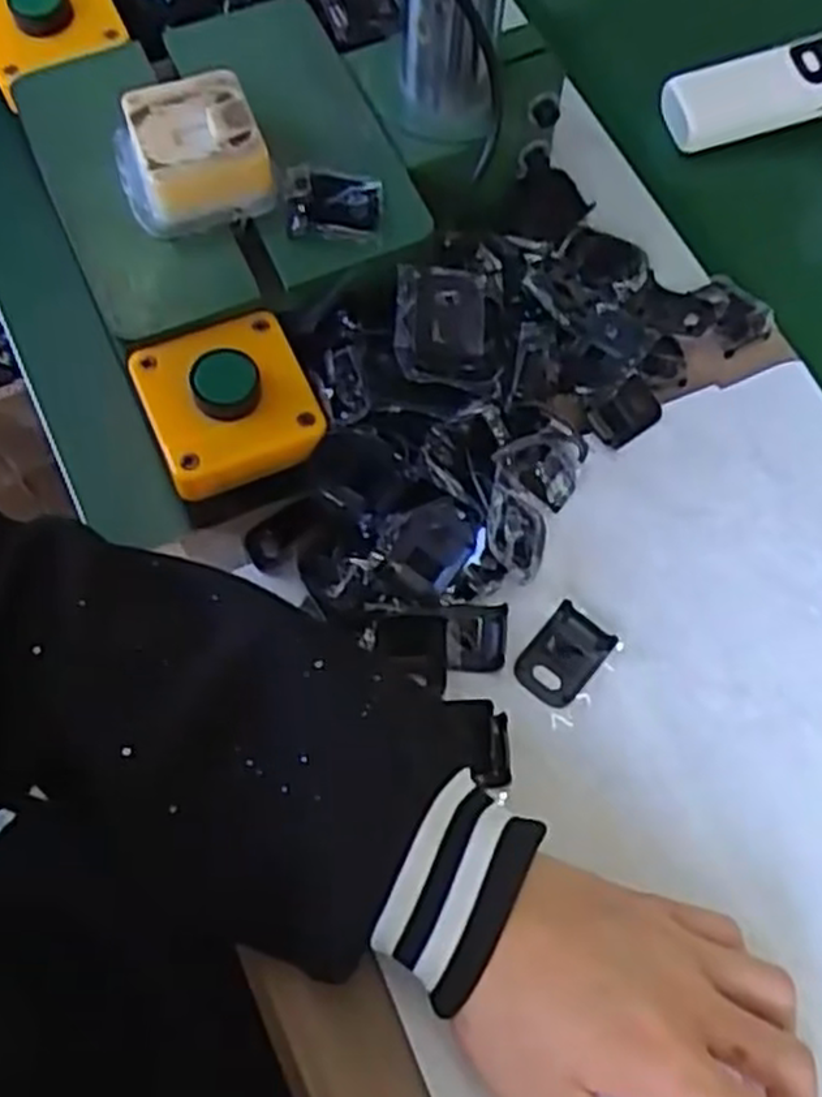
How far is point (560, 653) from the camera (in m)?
0.407
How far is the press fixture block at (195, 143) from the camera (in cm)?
43.0
